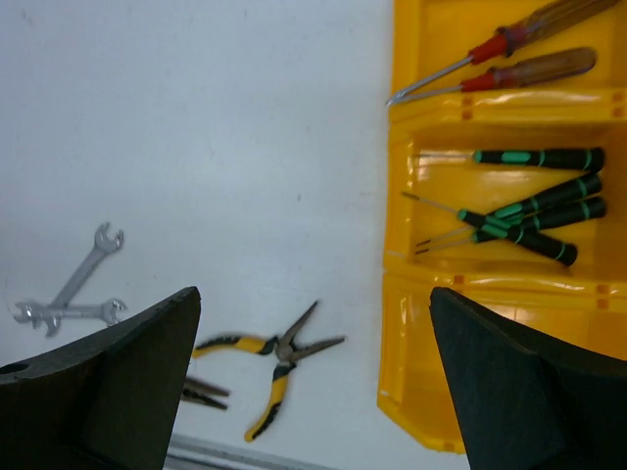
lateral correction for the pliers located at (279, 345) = left
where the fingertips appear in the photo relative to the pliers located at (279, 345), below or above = above
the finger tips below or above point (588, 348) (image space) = above
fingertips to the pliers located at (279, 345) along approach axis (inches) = 3.5
